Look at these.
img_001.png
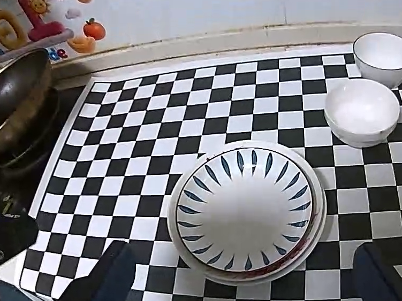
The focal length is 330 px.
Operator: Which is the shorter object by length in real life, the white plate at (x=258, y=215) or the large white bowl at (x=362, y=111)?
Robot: the large white bowl
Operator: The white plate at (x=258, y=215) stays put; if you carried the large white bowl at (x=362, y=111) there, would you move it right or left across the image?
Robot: left
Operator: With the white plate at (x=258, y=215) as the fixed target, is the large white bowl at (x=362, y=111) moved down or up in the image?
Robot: down
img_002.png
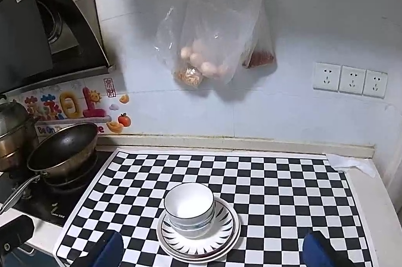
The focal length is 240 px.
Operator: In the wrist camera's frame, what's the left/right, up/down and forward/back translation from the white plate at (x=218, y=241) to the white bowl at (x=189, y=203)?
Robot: left: 6.5 cm, then up: 9.1 cm, then back: 1.5 cm
